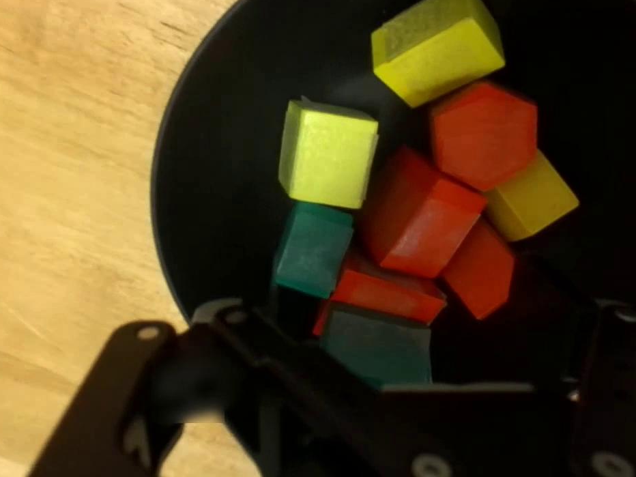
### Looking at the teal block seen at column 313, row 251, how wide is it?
25 millimetres

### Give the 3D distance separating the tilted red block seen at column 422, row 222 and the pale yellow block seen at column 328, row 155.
42 millimetres

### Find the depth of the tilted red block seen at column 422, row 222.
184 millimetres

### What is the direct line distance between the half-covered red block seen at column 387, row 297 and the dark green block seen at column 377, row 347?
19 millimetres

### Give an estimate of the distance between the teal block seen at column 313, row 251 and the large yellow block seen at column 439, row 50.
83 millimetres

